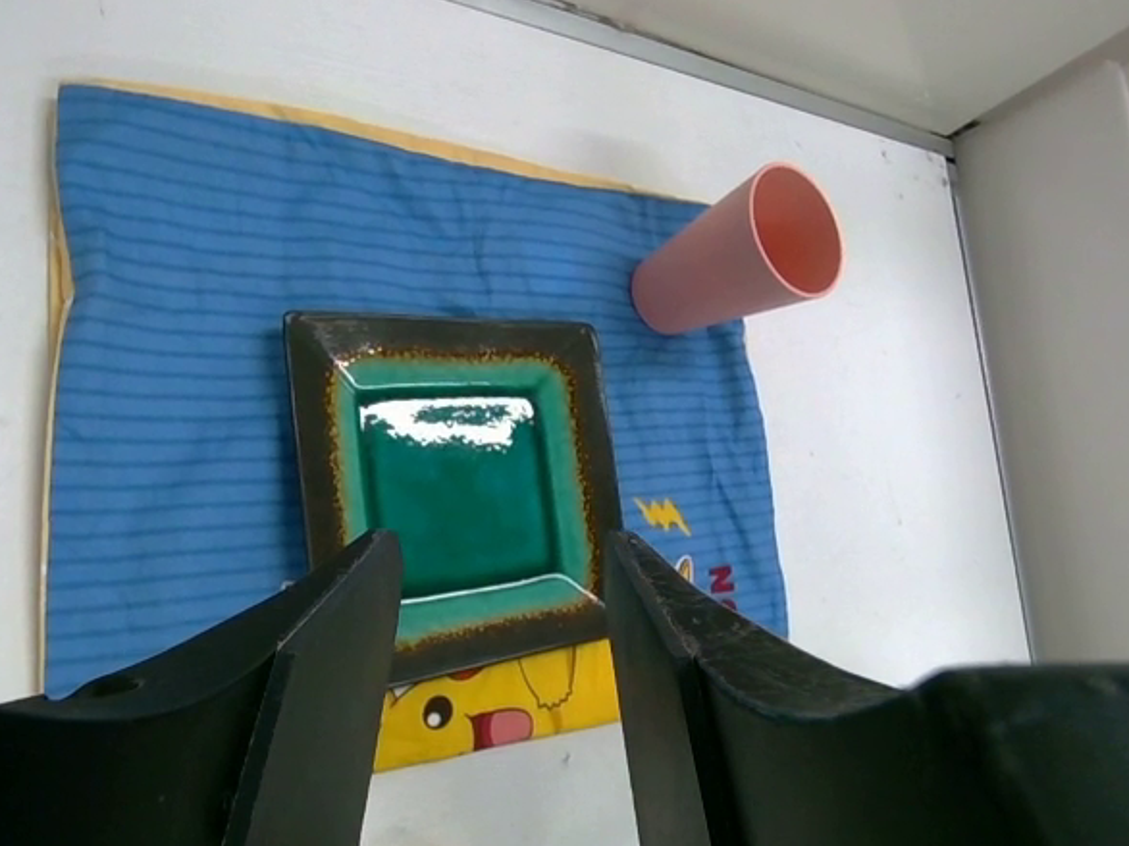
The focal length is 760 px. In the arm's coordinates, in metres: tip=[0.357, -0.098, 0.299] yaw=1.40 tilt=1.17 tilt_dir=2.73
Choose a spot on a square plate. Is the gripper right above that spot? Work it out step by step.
Square plate: pixel (451, 432)
Where the gripper would land: (249, 597)
Gap right in the picture ≈ 0.108 m
Gap up in the picture ≈ 0.100 m
Picture right, in the arm's axes = (cos(yaw), sin(yaw)) = (cos(1.40), sin(1.40)) = (0.170, 0.985)
Picture up, in the arm's axes = (-sin(yaw), cos(yaw)) = (-0.985, 0.170)
Move = gap right × picture right + gap up × picture up = 0.108 × (0.170, 0.985) + 0.100 × (-0.985, 0.170) = (-0.080, 0.123) m
Goal = tip + move = (0.357, -0.098) + (-0.080, 0.123) = (0.277, 0.025) m
Distance to move = √((-0.080)² + 0.123²) = 0.147 m
Lined up (within 0.02 m)? 0.147 ≥ 0.02, so no
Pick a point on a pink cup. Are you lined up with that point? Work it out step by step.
Pink cup: pixel (729, 263)
Where the gripper would land: (249, 597)
Gap right in the picture ≈ 0.249 m
Gap up in the picture ≈ 0.202 m
Picture right, in the arm's axes = (cos(yaw), sin(yaw)) = (cos(1.40), sin(1.40)) = (0.170, 0.985)
Picture up, in the arm's axes = (-sin(yaw), cos(yaw)) = (-0.985, 0.170)
Move = gap right × picture right + gap up × picture up = 0.249 × (0.170, 0.985) + 0.202 × (-0.985, 0.170) = (-0.157, 0.280) m
Goal = tip + move = (0.357, -0.098) + (-0.157, 0.280) = (0.200, 0.182) m
Distance to move = √((-0.157)² + 0.280²) = 0.321 m
Lined up (within 0.02 m)? 0.321 ≥ 0.02, so no
